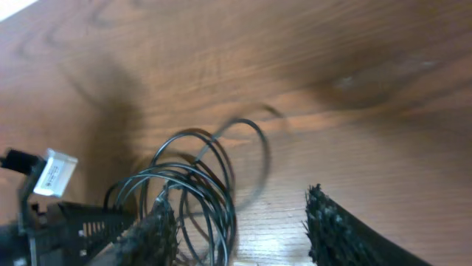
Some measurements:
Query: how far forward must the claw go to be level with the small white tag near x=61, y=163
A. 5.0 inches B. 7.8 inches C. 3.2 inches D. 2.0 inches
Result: A
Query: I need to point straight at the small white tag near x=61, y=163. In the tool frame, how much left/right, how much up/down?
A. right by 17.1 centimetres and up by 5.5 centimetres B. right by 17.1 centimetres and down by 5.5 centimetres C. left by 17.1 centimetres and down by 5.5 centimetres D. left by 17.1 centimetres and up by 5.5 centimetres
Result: C
